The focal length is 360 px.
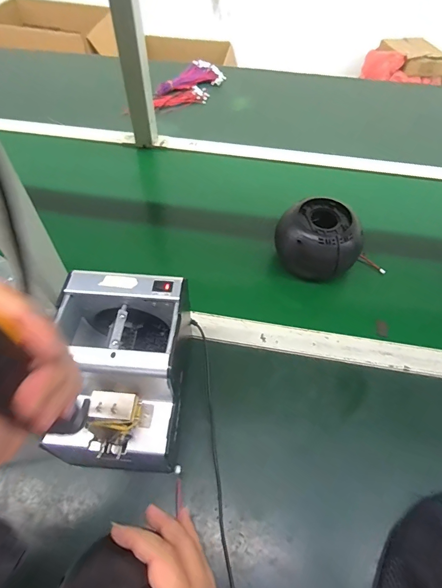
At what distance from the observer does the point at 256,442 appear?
0.435 meters

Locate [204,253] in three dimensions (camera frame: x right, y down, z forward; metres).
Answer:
(-0.041, -0.096, 0.872)

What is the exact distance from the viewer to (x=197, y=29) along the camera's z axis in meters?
2.006

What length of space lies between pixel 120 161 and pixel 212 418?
0.621 metres

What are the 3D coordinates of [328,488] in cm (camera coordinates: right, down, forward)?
(11.9, 21.7, 40.5)

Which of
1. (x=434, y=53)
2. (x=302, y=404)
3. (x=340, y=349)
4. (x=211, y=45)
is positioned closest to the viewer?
(x=302, y=404)

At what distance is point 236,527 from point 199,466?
0.073 metres

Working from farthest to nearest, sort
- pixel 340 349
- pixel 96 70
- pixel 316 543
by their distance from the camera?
pixel 96 70 → pixel 340 349 → pixel 316 543

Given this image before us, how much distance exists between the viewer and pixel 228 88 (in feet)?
3.146

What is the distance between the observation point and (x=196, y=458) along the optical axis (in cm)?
42.5

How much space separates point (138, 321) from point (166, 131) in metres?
0.572

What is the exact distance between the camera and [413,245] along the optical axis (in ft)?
2.205

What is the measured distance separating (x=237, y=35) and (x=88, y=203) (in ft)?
6.237

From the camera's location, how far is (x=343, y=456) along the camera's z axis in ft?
1.382

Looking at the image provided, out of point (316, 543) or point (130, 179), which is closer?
point (316, 543)

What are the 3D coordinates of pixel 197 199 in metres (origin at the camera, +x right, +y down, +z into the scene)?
(-0.054, -0.215, 0.829)

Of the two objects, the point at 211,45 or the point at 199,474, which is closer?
the point at 199,474

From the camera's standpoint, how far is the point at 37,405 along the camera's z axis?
0.622 feet

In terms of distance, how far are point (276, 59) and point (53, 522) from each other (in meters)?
2.581

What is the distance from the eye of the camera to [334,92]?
0.962m

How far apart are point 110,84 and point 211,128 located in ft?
2.083

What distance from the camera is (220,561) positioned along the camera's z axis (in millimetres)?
370

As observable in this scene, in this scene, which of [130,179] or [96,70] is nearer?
[130,179]
